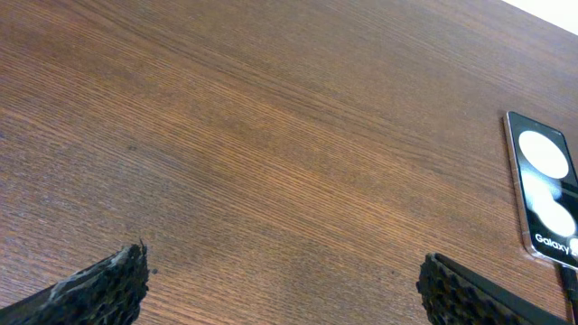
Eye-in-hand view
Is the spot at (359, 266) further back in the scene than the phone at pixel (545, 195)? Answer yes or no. no
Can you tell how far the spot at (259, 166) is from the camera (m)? 0.216 m or so.
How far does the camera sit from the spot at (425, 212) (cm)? That's 23.5 cm.
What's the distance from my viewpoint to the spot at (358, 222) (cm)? It's about 21.5 cm away.
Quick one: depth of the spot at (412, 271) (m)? It's 0.207 m away.
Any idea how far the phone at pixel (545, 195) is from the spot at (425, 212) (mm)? Best guess: 135 mm.
